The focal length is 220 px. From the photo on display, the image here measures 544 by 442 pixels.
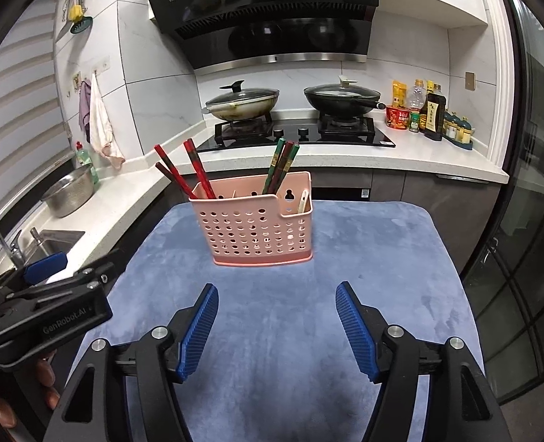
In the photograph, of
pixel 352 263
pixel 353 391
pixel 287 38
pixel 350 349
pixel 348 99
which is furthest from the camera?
pixel 287 38

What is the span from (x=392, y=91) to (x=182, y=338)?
4.340 ft

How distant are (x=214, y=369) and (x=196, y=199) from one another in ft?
0.818

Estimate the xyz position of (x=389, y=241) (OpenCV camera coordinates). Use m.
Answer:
(0.233, 0.039, 0.404)

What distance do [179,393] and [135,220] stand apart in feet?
1.582

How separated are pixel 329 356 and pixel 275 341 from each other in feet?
0.256

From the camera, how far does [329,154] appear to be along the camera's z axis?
0.652 meters

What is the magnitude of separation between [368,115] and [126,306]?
1263 millimetres

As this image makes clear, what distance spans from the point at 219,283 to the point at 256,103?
0.698 metres

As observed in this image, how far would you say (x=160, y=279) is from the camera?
15.56 inches

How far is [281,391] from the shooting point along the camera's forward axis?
221mm

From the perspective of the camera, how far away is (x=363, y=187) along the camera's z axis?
0.704 meters

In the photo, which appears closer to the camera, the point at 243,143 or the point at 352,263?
the point at 352,263

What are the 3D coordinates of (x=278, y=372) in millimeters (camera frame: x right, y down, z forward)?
(8, 196, 243)

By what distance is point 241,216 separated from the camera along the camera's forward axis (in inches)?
13.09

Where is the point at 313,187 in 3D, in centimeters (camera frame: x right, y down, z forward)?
(13.7, -11.3, 73.2)

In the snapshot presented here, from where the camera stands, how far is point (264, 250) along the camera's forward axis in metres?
0.379

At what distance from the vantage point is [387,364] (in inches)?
2.18

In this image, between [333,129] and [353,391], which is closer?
[353,391]

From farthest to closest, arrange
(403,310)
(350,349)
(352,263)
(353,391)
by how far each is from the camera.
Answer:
(352,263) → (403,310) → (350,349) → (353,391)

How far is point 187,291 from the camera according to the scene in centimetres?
36.7

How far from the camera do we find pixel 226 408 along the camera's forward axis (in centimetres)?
20.5

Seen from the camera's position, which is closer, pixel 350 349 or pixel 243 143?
pixel 350 349
